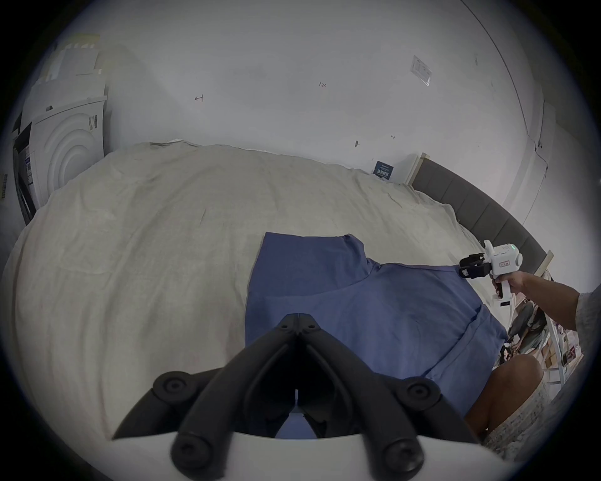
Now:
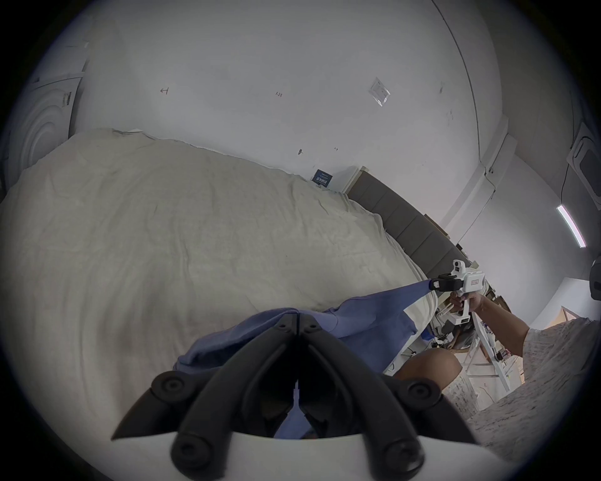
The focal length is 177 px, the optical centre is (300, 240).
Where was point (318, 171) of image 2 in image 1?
[378, 163]
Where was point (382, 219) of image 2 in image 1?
[454, 209]
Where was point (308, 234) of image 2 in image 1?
[391, 232]
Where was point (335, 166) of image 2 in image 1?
[394, 156]
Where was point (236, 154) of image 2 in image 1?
[290, 154]
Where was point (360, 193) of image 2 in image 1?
[425, 182]
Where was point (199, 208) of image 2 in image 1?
[260, 209]
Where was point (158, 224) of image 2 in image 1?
[208, 231]
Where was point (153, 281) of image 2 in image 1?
[202, 312]
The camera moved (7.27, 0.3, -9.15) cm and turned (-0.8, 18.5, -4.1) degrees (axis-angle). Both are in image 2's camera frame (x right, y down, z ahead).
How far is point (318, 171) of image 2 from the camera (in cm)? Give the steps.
Same point in image 1: (378, 163)
Lens distortion: too large to triangulate
Depth ≈ 135.1 cm
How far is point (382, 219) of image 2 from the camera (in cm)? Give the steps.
Same point in image 1: (454, 209)
Lens distortion: too large to triangulate
Depth ≈ 120.8 cm
